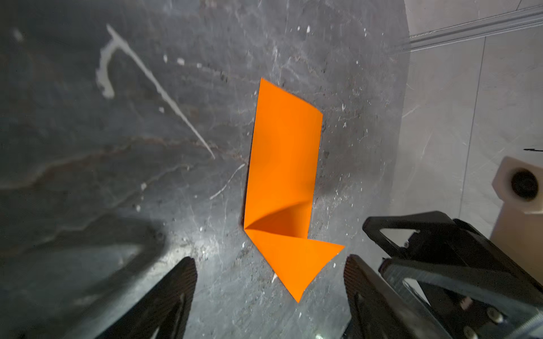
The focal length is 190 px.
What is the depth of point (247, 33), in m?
0.124
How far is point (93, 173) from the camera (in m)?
0.075
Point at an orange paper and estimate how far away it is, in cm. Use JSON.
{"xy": [289, 120], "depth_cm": 16.8}
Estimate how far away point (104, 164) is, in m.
0.078
